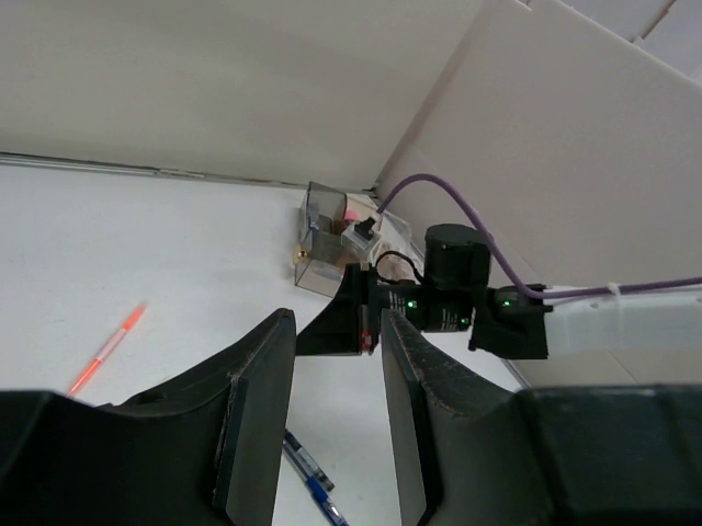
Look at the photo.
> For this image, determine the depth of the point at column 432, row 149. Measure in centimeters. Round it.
~101 centimeters
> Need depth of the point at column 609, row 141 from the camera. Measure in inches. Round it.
~29 inches
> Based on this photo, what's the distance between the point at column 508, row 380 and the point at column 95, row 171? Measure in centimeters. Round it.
~81 centimeters
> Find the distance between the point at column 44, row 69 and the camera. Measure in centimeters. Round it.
~56 centimeters
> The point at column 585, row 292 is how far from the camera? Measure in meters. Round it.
~0.44 meters
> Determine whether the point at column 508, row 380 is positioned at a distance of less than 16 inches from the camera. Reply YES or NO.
NO
